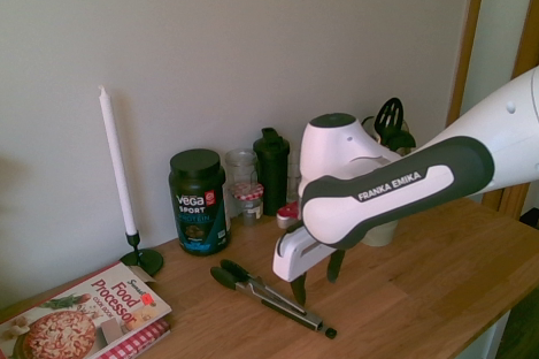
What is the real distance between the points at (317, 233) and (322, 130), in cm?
15.3
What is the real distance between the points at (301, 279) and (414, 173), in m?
0.351
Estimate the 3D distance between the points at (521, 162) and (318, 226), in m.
0.244
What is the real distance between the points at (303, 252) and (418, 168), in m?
0.302
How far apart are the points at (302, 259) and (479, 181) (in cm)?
34.8
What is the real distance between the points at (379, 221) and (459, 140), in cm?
13.2
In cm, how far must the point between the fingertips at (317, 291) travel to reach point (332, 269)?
5.0
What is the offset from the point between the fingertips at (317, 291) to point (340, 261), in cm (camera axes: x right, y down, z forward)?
4.2, -5.8, -0.9
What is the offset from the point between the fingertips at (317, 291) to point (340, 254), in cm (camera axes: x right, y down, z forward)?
4.1, -7.2, -2.0
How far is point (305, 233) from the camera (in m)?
0.738
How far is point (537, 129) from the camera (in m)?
0.434
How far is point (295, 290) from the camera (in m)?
0.823
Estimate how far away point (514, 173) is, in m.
0.463
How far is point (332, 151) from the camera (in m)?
0.661
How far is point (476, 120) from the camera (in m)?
0.472
